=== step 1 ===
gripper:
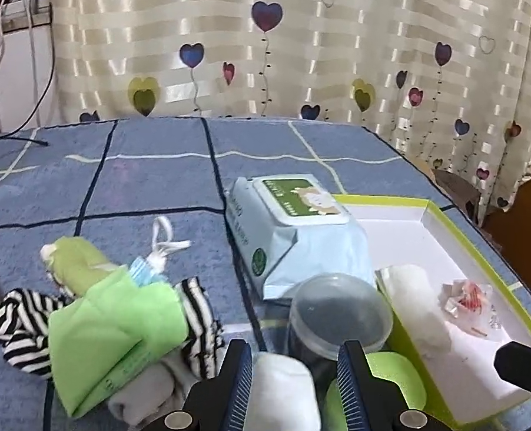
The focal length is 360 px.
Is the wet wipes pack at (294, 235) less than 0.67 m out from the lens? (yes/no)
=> Yes
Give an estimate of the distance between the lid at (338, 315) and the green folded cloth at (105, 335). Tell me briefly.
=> approx 0.147 m
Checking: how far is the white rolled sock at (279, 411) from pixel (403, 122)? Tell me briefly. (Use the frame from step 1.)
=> 0.832 m
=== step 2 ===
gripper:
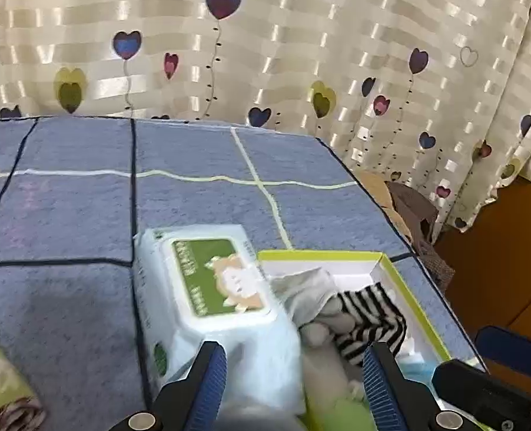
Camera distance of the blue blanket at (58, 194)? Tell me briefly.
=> 0.360 m, roughly.
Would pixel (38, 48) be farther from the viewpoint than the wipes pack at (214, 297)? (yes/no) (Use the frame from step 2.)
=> Yes
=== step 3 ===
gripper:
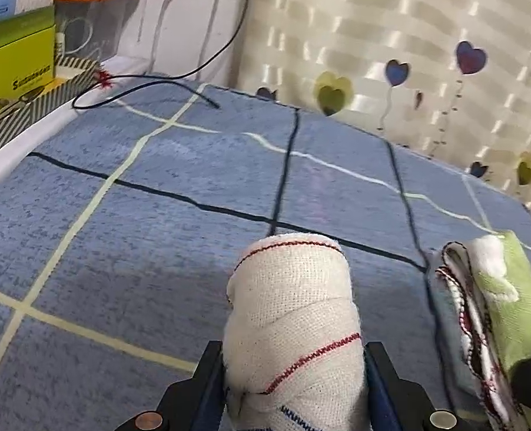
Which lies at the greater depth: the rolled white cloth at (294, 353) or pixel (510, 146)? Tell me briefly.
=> Pixel (510, 146) is further.
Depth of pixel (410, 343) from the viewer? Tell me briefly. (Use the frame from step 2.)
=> Around 0.322 m.
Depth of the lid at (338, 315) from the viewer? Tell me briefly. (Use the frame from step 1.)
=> Close to 0.226 m.
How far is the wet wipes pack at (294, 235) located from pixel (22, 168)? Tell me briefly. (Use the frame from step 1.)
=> I'd say 0.425 m.
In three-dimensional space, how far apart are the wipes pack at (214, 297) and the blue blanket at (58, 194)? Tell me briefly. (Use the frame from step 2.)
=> ~0.254 m
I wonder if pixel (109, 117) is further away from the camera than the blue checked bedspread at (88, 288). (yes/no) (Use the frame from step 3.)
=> Yes
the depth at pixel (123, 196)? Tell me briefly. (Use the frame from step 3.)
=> I'd say 0.316 m.
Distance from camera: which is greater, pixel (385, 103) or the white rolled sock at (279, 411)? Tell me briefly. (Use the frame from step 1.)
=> Pixel (385, 103) is the farther one.
